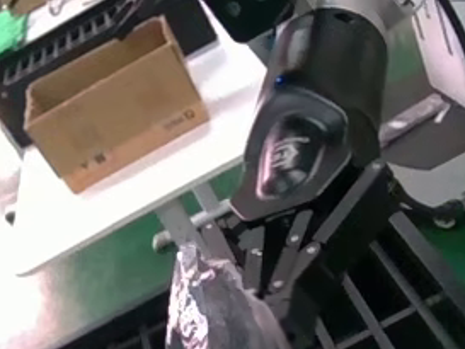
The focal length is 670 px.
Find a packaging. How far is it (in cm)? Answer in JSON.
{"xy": [125, 99], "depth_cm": 120.6}
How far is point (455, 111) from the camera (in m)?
1.704
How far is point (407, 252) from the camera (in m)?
0.559
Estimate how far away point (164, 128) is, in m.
1.256
